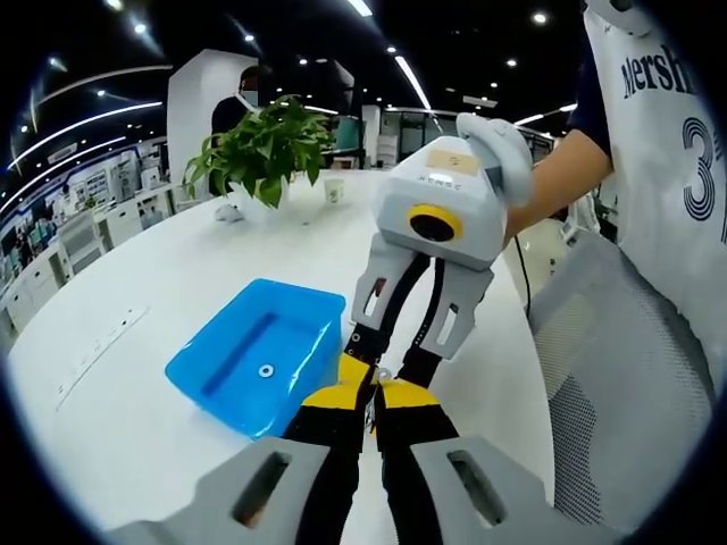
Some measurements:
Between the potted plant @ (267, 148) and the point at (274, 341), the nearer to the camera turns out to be the point at (274, 341).
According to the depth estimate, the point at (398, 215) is 118 millimeters from the camera.
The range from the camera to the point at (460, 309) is 141 millimeters.
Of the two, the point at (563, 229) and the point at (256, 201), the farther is the point at (563, 229).
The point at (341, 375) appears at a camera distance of 145 millimeters.
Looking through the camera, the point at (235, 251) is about 461 millimeters away.
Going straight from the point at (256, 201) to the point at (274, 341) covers 464 millimeters.
